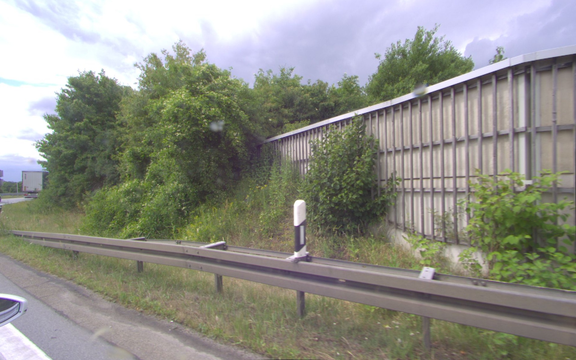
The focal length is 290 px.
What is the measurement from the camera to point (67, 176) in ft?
60.0

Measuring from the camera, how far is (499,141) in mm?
4114

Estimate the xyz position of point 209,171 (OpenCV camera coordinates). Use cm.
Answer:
(-264, -46, 983)

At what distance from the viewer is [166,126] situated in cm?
914

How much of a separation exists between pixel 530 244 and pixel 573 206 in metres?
0.73

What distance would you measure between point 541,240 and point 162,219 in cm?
893

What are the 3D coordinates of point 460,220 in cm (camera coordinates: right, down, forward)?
(271, 53, 462)

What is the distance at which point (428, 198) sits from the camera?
5.17m

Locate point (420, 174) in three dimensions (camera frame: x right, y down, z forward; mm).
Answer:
(2384, -188, 5326)

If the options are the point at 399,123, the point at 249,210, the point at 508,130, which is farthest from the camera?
the point at 249,210

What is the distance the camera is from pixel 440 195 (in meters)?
4.99

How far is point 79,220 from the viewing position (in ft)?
45.5

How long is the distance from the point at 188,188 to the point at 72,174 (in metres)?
12.4

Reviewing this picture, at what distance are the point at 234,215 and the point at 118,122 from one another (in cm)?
1488

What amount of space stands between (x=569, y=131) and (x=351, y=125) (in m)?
3.87

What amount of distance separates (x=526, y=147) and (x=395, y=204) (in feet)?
7.41

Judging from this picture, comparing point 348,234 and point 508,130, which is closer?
point 508,130

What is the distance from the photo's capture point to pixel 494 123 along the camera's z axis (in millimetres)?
4230

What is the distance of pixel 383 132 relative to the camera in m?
6.04

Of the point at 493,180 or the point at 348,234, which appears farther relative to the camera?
the point at 348,234

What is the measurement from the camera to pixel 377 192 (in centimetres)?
622

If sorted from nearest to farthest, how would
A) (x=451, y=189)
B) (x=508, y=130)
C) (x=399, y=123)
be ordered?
1. (x=508, y=130)
2. (x=451, y=189)
3. (x=399, y=123)

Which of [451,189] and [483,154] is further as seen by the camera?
[451,189]
